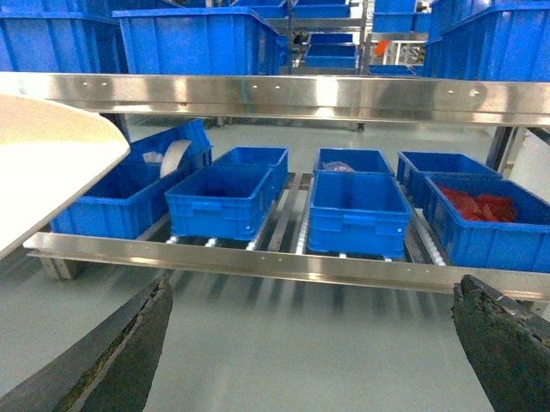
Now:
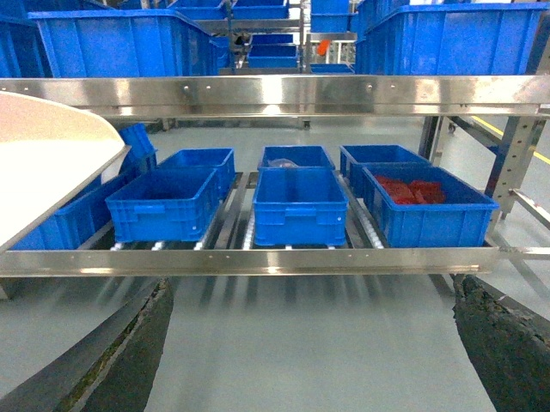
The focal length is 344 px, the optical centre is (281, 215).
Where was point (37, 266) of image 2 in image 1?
[95, 252]
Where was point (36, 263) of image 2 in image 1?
[94, 249]
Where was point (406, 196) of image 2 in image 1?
[472, 211]
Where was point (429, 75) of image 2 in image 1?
[520, 81]
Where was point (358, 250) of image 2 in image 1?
[418, 265]
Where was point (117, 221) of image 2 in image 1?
[174, 214]
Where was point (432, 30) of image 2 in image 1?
[530, 31]
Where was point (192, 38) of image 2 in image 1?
[261, 36]
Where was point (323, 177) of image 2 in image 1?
[382, 184]
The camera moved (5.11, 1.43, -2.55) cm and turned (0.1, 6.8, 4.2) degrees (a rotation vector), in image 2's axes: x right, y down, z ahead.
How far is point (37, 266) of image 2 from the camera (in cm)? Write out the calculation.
In image 1: (95, 252)
Lens distortion: small
Corrected for the turn = (95, 252) rotated by (-0.1, -6.8, -4.2) degrees = (42, 272)
Disparity in y = 272 - 266 = 6 px, too small to triangulate
Depth ≈ 115.1 cm
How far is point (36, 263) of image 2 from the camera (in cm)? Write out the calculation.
In image 1: (94, 249)
Lens distortion: small
Corrected for the turn = (94, 249) rotated by (-0.1, -6.8, -4.2) degrees = (41, 268)
Disparity in x = 41 - 36 = 5 px, too small to triangulate
Depth ≈ 114.6 cm
